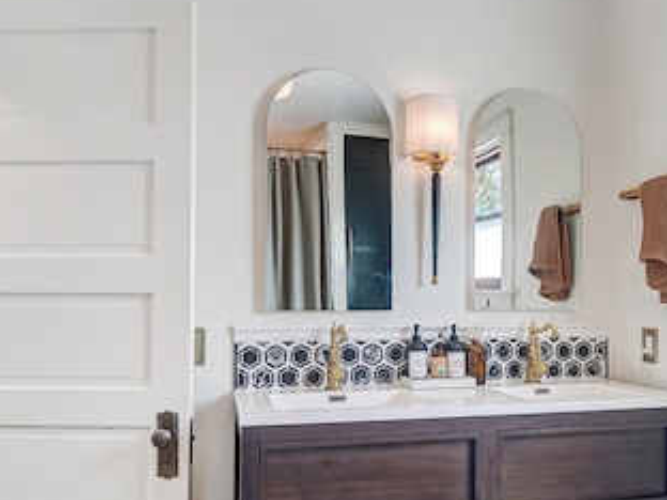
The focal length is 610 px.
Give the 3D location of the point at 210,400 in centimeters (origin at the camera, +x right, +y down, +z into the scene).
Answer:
(-41, 51, 203)

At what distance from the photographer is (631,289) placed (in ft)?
7.18

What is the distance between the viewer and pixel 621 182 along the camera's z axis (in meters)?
2.29

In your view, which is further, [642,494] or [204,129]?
[204,129]

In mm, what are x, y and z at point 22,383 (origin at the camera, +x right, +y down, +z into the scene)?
(-873, 384, 1757)

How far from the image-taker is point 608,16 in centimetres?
244

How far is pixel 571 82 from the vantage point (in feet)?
7.93

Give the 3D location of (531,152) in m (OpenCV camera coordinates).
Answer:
(0.75, -0.36, 2.34)

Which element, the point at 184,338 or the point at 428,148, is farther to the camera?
the point at 428,148

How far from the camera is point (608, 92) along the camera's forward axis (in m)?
2.41

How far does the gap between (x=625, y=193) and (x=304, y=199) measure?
44.9 inches

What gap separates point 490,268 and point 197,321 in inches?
42.4

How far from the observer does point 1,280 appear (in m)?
1.78

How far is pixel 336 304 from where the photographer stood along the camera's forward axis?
2.15 metres

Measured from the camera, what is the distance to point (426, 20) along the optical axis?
91.5 inches

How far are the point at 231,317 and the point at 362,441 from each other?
27.6 inches

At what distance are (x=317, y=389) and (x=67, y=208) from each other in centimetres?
95

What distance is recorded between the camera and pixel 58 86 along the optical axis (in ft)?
6.05

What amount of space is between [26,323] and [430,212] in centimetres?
135

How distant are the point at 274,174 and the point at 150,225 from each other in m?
0.51
